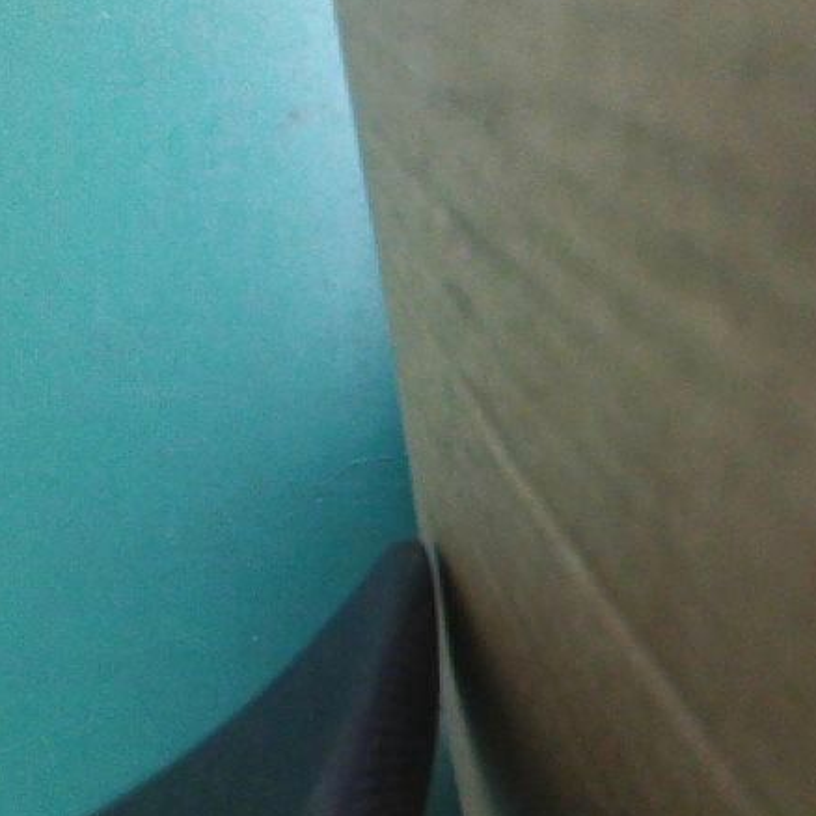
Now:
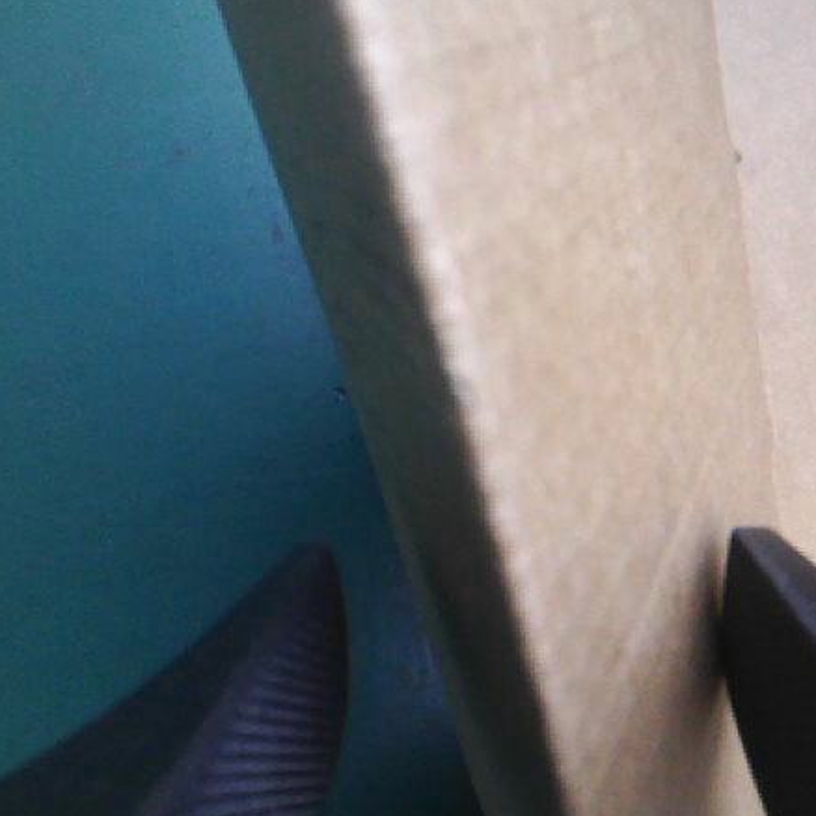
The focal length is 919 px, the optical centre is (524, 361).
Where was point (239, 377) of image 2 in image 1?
[328, 365]
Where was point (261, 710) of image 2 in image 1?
on the gripper
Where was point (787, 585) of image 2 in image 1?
on the gripper
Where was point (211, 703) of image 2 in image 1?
on the gripper
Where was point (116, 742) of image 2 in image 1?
on the gripper
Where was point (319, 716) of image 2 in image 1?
on the gripper
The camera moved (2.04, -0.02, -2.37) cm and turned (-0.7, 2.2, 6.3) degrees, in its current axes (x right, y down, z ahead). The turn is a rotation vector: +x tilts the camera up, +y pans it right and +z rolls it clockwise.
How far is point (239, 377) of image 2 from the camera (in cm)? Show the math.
Same point in image 1: (328, 365)
Lens distortion: small
With the camera's turn undone = (328, 365) rotated by (0.7, -2.2, -6.3) degrees = (292, 377)
Parallax in x = 292 - 239 = 53 px
Pixels from centre = 292 - 524 = -232 px
Depth = (focal length * move right - pixels from centre * move ahead) / parallax = (919 * 2.04 - (-232) * (-2.37)) / 53 = (1874.76 - 549.84) / 53 = 1324.92 / 53 = 25.0 cm
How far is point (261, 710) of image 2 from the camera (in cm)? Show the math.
Same point in image 1: it moves with the camera, so can't triangulate
Depth: about 8.6 cm
